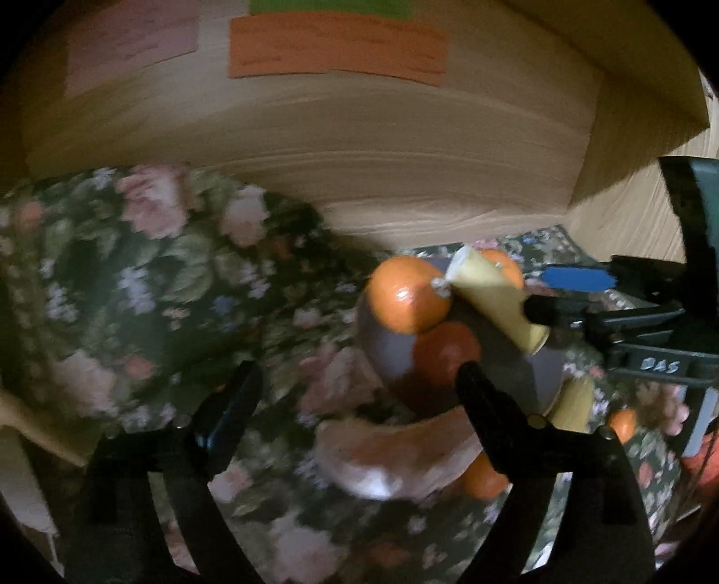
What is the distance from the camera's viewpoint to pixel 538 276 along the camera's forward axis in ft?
1.034

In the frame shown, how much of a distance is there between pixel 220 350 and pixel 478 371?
0.548 ft

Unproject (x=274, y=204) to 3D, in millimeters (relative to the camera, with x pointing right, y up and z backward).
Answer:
(-62, 62, -188)

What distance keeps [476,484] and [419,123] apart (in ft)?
1.015

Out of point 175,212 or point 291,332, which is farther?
point 291,332

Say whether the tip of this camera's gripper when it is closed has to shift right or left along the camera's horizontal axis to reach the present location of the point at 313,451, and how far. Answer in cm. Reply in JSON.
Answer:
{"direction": "left", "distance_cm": 2.9}

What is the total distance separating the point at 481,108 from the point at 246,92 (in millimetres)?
247

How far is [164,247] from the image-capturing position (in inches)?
5.18

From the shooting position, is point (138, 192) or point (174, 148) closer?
point (138, 192)

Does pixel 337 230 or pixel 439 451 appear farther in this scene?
pixel 337 230

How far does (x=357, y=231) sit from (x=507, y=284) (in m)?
0.174

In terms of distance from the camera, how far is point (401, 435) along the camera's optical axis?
0.463 feet

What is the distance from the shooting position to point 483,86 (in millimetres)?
222

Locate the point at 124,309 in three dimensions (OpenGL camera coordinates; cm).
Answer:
(-14.2, -1.2, -12.2)

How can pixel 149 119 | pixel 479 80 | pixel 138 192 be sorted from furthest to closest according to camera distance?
1. pixel 479 80
2. pixel 149 119
3. pixel 138 192

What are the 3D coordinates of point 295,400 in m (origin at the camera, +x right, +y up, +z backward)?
(-0.044, -0.076, -0.177)

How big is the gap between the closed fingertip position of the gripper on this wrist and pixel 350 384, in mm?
72

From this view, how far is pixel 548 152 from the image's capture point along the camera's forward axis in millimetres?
301

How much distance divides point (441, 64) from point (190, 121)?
9.66 inches

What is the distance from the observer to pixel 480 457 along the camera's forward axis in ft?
0.418

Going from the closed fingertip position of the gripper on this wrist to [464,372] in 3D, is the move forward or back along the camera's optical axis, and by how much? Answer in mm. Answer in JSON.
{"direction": "back", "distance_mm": 30}

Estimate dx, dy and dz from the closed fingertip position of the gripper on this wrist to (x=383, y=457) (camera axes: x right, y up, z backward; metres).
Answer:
(0.014, -0.058, -0.002)

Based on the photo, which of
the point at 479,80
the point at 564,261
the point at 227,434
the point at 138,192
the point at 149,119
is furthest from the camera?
the point at 564,261

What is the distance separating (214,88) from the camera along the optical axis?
0.541 feet

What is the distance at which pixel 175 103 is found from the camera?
0.159m

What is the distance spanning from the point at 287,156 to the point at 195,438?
0.785ft

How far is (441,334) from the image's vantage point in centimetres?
17.2
